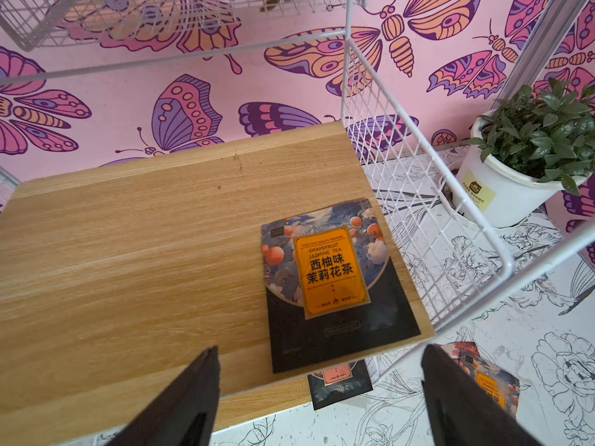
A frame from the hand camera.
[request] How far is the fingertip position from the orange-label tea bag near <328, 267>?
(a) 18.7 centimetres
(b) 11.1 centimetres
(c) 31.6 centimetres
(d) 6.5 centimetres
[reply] d
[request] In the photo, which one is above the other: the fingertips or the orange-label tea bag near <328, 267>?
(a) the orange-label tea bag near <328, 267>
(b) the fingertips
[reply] a
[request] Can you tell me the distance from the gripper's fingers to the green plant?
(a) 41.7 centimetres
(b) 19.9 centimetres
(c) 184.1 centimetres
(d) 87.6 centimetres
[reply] a
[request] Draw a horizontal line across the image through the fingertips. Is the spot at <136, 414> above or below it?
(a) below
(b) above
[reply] a
